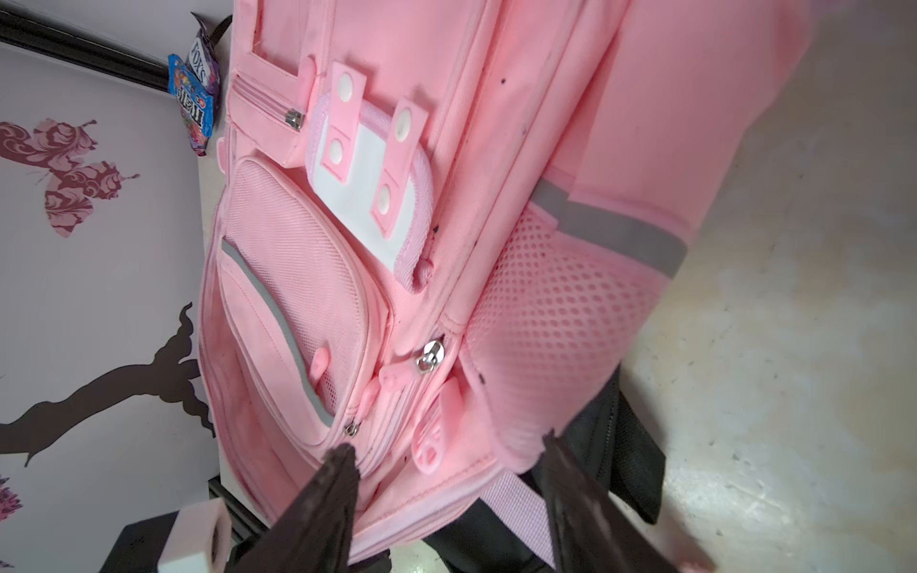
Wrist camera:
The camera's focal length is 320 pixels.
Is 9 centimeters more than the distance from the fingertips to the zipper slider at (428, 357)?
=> yes
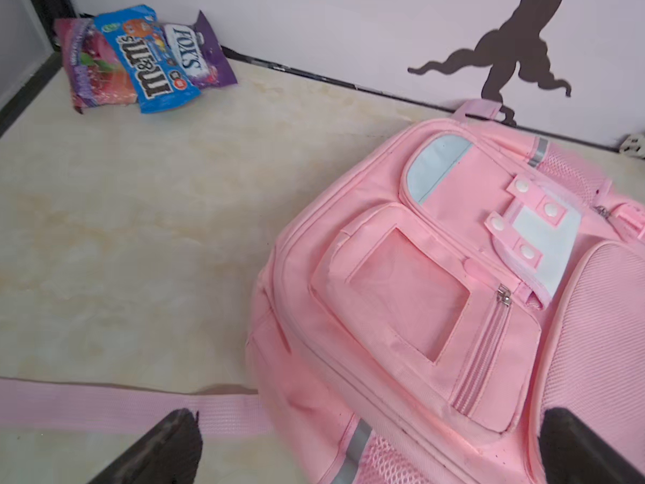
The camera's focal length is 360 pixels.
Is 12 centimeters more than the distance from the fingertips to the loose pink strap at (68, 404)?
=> no
